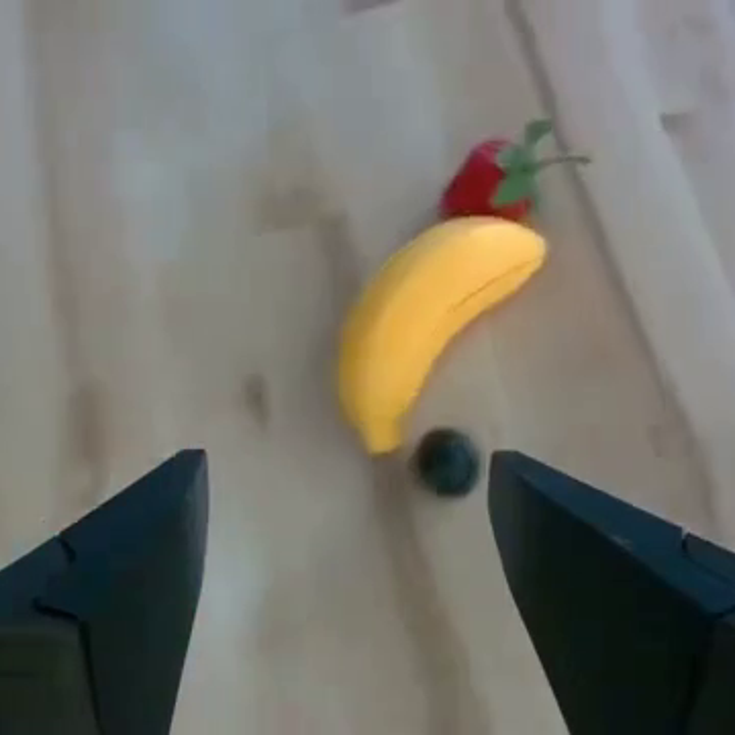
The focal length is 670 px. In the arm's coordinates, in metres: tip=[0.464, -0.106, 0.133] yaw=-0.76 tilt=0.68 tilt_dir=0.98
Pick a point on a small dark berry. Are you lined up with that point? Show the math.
Small dark berry: at (446, 460)
Going straight down, the gripper lands at: (386, 532)
Offset right in the image ≈ 0.020 m
Offset up in the image ≈ 0.022 m
Image right, in the arm's axes = (cos(yaw), sin(yaw)) = (cos(-0.76), sin(-0.76)) = (0.725, -0.689)
Image up, in the arm's axes = (-sin(yaw), cos(yaw)) = (0.689, 0.725)
Move = offset right · image right + offset up · image up = 0.020 · (0.725, -0.689) + 0.022 · (0.689, 0.725) = (0.030, 0.002) m
New position = tip + move = (0.464, -0.106) + (0.030, 0.002) = (0.494, -0.104) m
Distance to move = √(0.030² + 0.002²) = 0.030 m
Lined up (within 0.02 m)? 0.030 ≥ 0.02, so no
